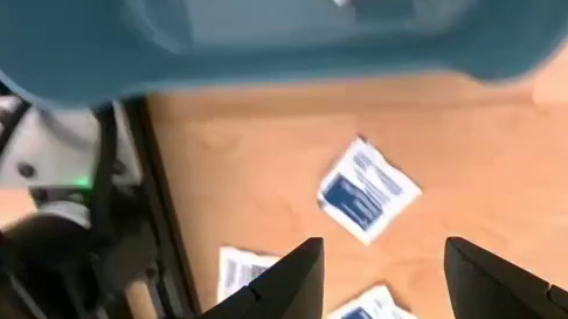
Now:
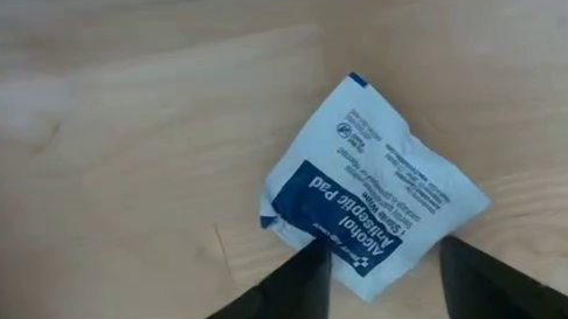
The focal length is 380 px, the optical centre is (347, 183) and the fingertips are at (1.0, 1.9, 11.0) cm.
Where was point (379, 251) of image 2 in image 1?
[372, 217]
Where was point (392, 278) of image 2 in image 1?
[377, 233]
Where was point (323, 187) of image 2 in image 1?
[346, 186]
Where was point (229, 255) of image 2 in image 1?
[300, 213]
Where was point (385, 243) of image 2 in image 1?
[375, 212]
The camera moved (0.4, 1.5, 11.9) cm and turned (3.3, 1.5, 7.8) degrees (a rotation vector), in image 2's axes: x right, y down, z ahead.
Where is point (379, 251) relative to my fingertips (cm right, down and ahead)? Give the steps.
Match in image 1: (372, 217)
Lens distortion: small, but the parallax is too slight for a reliable depth
Depth by eye ≈ 9.8 cm
Right of the camera = (x − centre x) × depth ÷ focal length = (379 − 347) × 9.8 ÷ 380 = 0.8 cm
Down from the camera = (y − centre y) × depth ÷ focal length = (251 − 183) × 9.8 ÷ 380 = 1.8 cm
Offset = (right, down, depth) − fingertips = (0.8, 1.8, 9.8) − (1.0, 1.9, 11.0) = (-0.2, -0.1, -1.2) cm
Between the fingers? yes
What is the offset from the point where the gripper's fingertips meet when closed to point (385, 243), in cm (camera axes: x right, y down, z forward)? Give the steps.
Match in image 1: (375, 212)
Lens distortion: small, but the parallax is too slight for a reliable depth
Depth by eye ≈ 9.7 cm
Right of the camera = (x − centre x) × depth ÷ focal length = (385 − 347) × 9.7 ÷ 380 = 1.0 cm
Down from the camera = (y − centre y) × depth ÷ focal length = (243 − 183) × 9.7 ÷ 380 = 1.5 cm
Offset = (right, down, depth) − fingertips = (1.0, 1.5, 9.7) − (1.0, 1.9, 11.0) = (0.0, -0.4, -1.3) cm
Between the fingers? yes
